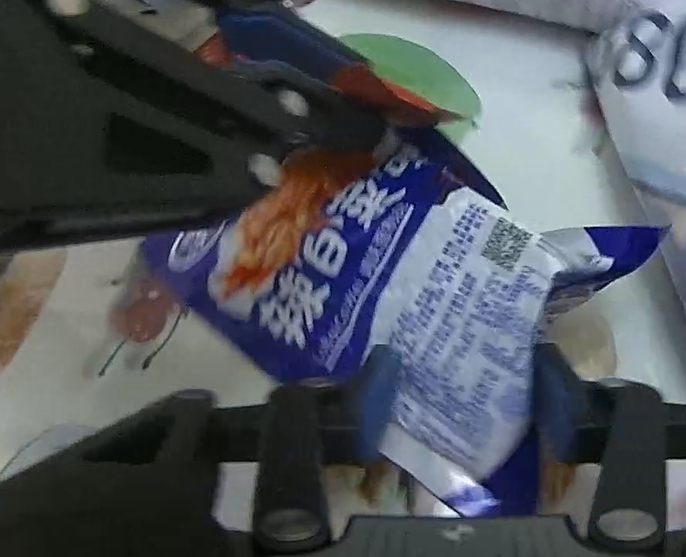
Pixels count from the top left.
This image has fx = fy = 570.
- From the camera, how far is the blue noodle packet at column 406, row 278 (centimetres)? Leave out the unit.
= 14.5
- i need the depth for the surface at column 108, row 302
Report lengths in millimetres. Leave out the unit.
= 230
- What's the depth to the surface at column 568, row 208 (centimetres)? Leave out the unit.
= 20.8
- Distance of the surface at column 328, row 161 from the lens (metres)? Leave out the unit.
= 0.178
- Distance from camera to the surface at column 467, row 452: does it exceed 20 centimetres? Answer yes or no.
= No
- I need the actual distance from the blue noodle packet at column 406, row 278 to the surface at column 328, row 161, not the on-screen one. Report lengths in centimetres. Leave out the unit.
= 5.3
